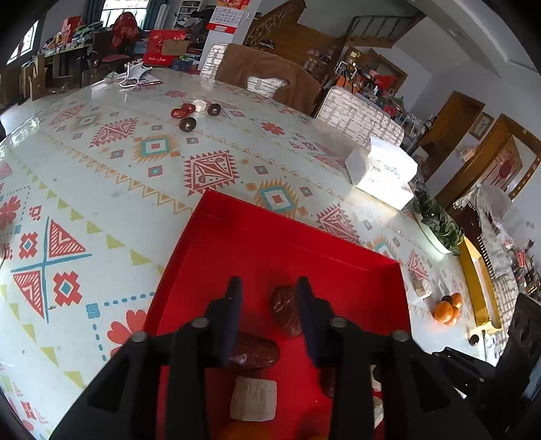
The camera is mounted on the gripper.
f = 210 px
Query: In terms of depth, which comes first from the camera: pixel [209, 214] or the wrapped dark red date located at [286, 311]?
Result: the wrapped dark red date located at [286, 311]
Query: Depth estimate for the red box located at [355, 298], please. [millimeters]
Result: 202 mm
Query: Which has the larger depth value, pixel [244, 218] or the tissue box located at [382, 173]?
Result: the tissue box located at [382, 173]
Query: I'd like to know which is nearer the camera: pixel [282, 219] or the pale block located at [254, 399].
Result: the pale block located at [254, 399]
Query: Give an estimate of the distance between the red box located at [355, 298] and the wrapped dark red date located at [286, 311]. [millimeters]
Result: 96 mm
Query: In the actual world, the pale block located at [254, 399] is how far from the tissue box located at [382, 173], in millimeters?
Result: 376 mm
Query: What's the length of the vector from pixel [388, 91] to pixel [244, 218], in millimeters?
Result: 3272 mm
